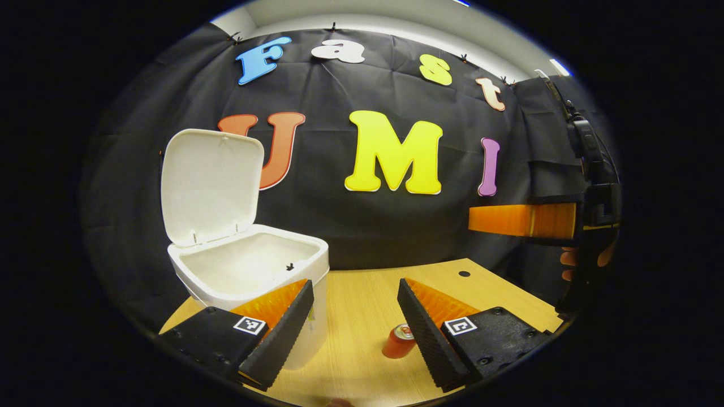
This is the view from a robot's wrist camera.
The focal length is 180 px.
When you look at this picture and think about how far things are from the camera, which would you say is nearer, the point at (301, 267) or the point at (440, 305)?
the point at (440, 305)
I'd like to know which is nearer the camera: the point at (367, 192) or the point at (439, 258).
the point at (367, 192)
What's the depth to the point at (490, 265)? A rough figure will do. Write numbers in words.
eighty-two centimetres
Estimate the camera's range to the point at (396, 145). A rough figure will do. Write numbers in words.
fifty-seven centimetres
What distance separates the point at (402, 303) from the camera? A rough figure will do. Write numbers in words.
twelve centimetres
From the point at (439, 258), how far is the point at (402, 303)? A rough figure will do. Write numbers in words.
sixty-nine centimetres
